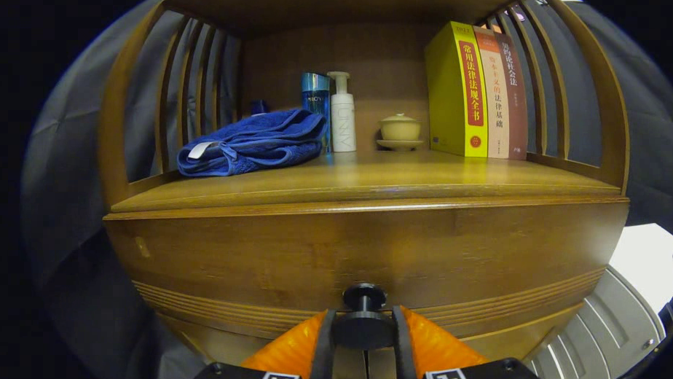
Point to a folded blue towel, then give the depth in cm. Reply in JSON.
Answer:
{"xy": [252, 142], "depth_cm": 24.1}

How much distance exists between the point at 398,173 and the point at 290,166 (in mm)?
137

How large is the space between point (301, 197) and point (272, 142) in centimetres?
12.8

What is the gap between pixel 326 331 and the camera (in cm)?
10.3

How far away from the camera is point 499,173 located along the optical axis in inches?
6.68

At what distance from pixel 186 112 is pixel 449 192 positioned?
15.57 inches

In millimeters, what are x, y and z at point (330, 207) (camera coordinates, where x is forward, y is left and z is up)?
(138, 4, -12)

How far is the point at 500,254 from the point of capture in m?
0.125

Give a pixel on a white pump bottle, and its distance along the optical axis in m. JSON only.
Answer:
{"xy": [342, 114], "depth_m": 0.434}

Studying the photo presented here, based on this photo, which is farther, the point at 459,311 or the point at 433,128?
the point at 433,128

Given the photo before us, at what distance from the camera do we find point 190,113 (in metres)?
0.328

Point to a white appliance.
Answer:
[649,267]

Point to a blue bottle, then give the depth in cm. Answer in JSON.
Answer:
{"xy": [315, 101], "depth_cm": 41.5}

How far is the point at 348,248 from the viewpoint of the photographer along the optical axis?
0.135m

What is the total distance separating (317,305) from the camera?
0.477 ft

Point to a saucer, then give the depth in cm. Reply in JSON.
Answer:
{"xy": [400, 144], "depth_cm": 40.2}

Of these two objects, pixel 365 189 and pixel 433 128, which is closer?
pixel 365 189

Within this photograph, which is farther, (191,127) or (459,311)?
(191,127)

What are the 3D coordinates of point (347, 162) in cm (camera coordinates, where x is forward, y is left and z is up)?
(26.7, -1.1, 3.4)

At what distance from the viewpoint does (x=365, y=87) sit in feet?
1.512

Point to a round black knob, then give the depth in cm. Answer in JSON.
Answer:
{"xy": [364, 318], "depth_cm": 10.4}

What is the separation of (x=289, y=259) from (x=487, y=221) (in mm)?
126

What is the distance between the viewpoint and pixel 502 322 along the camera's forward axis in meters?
0.134
